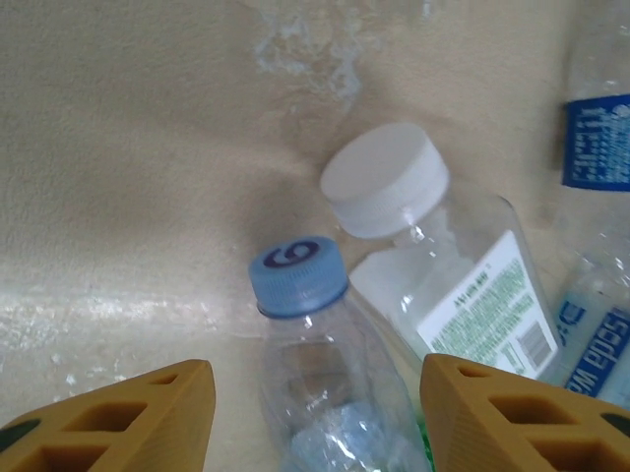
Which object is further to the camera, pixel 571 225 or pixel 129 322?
pixel 571 225

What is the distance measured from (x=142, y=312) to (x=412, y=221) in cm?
9.7

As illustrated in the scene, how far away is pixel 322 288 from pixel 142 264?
0.061m

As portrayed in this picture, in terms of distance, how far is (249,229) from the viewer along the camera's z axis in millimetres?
141

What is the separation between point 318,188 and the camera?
0.148 meters

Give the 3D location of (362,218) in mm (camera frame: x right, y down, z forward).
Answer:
(16, -5, 119)

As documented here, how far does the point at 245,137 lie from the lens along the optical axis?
13.0cm

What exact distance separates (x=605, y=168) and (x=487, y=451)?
0.538 feet

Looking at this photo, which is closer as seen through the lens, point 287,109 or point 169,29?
point 169,29

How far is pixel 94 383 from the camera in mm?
134

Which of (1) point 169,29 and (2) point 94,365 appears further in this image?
(2) point 94,365

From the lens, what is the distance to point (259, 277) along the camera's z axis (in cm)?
12.1

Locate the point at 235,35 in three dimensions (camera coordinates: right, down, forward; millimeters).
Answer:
(-23, -61, 118)

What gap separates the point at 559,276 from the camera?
0.247 meters

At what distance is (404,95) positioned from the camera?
0.497 ft

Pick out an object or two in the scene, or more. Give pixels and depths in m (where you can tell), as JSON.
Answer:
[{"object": "blue-capped bottle", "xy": [313, 339]}, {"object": "white-capped bottle", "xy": [443, 265], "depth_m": 0.141}]

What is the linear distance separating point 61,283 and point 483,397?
121mm

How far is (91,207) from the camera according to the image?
11.6cm
